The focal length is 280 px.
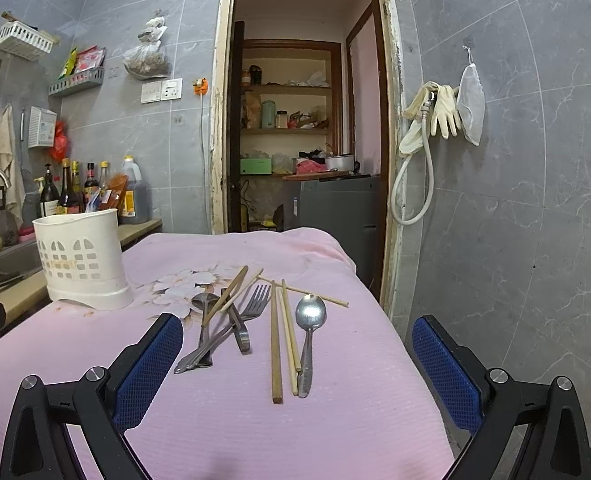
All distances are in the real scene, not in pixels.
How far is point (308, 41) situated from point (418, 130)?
5.556ft

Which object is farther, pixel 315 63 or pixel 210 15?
pixel 315 63

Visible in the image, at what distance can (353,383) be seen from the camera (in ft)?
0.671

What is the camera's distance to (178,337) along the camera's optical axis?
10.0cm

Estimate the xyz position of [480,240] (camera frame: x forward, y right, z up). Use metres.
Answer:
(0.719, 0.575, -0.004)

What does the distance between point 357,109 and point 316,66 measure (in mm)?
660

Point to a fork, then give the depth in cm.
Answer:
(248, 309), 33.3 cm

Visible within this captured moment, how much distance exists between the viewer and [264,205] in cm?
227.0

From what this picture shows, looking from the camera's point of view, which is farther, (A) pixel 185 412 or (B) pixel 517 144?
(B) pixel 517 144

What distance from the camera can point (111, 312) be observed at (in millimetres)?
296

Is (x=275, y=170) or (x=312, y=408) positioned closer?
(x=312, y=408)

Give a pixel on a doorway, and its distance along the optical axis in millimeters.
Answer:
(297,116), 2165 millimeters

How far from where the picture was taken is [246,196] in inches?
87.82

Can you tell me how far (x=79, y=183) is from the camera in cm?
79.9

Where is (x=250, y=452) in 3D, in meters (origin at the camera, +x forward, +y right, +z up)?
(0.138, -0.029, -0.138)

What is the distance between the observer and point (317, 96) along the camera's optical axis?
217.0 cm

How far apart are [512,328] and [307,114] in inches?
84.96

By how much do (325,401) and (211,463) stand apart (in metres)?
0.099

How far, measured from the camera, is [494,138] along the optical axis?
1.985ft

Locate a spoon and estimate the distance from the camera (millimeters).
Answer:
[310, 331], 279 millimeters
